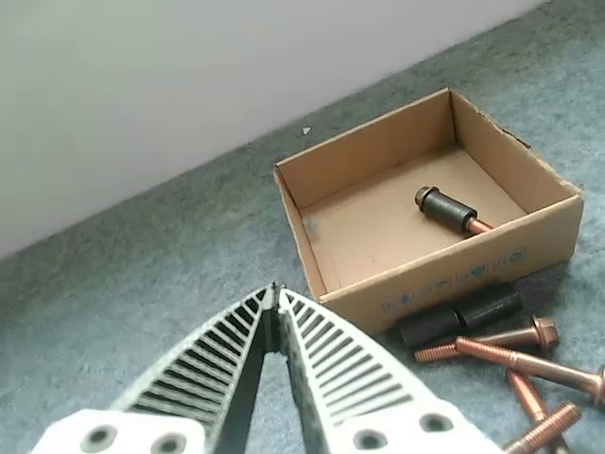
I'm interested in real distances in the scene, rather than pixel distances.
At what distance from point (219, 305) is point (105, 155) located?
241mm

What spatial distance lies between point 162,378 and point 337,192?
29.6 centimetres

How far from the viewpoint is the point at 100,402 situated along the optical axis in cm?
31.8

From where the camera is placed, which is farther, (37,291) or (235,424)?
(37,291)

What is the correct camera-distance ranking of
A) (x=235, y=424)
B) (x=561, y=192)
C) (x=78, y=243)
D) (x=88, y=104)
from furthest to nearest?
(x=78, y=243) → (x=88, y=104) → (x=561, y=192) → (x=235, y=424)

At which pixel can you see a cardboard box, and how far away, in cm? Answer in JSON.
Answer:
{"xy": [544, 241], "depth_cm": 23.9}

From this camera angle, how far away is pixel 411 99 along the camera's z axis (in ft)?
1.42

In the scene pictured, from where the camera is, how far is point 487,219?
0.30m

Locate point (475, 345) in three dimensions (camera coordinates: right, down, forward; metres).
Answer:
(0.093, 0.063, 0.230)

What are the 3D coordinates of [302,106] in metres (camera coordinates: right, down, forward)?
(0.000, -0.136, 0.480)

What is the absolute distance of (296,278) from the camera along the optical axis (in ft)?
1.08

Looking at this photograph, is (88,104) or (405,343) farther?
(88,104)

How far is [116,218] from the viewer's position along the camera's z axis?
487mm

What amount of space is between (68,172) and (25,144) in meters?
0.05

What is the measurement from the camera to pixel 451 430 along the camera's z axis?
72 mm

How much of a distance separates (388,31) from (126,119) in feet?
0.95

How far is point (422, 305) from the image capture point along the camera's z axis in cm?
25.6

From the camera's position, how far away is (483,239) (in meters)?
0.23
